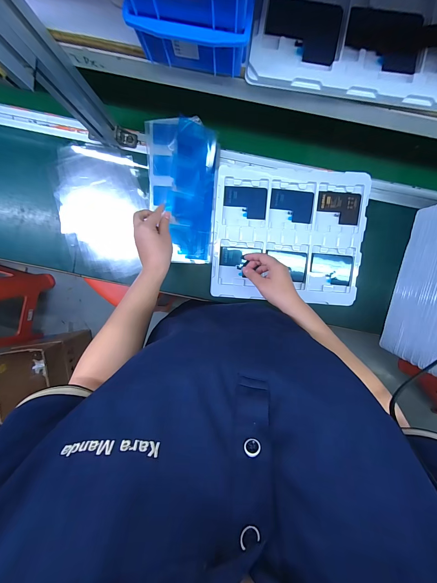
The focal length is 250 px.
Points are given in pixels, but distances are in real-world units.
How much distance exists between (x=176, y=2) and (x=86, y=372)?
43.6 cm

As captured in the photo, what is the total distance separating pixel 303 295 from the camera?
21.88 inches

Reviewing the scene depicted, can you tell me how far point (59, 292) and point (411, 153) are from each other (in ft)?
4.823

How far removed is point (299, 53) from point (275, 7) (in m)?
0.161

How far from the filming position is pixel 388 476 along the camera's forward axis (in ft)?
0.581

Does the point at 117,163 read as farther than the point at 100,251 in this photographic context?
No

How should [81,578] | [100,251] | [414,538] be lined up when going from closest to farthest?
[81,578] < [414,538] < [100,251]

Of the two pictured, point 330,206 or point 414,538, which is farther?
point 330,206

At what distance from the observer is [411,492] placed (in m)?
0.170

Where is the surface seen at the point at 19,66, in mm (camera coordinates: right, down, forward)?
(-232, -262, 291)

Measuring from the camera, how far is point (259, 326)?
1.069 feet

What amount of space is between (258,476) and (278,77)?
41.8 centimetres

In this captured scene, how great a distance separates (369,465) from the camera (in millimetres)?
182

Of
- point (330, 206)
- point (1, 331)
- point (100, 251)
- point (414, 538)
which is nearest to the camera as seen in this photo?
point (414, 538)

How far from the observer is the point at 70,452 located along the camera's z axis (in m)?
0.177

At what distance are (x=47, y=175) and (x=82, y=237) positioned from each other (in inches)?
5.78

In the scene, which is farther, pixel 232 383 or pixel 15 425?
pixel 15 425

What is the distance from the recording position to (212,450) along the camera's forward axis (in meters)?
0.175

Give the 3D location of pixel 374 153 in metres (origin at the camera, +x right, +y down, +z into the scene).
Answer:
(0.374, -0.330, 0.601)

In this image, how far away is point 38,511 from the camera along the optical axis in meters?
0.148

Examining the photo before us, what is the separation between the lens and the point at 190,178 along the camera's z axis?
51.9cm

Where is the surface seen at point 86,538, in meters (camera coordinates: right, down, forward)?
(-0.073, 0.137, 0.138)

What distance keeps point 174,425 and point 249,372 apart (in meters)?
0.079
